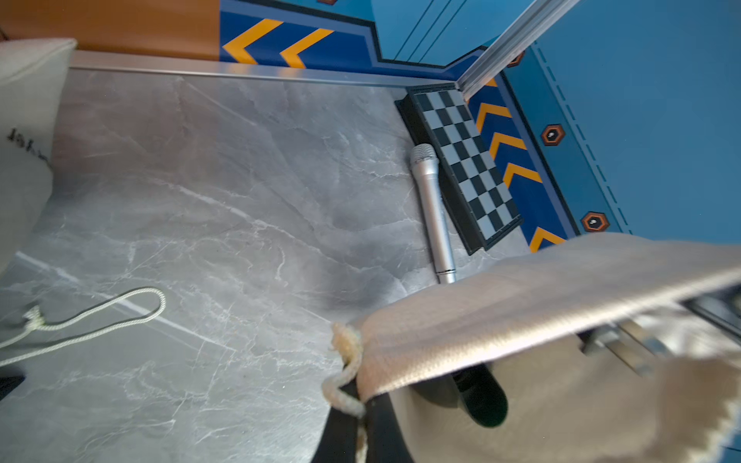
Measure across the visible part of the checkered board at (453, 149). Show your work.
True size ≈ 31.4 cm
Endpoints: (422, 86), (498, 240)
Size in pixels = √((498 - 422)² + (240 - 86)²) = 172 px
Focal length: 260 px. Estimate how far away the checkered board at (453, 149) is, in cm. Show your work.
Depth = focal length · true size / size in pixels = 260 · 31.4 / 172 = 47.5 cm
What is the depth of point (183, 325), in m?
0.260
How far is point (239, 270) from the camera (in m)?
0.297
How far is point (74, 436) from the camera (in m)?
0.207
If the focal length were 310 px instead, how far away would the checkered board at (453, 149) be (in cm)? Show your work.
Depth = focal length · true size / size in pixels = 310 · 31.4 / 172 = 56.6 cm
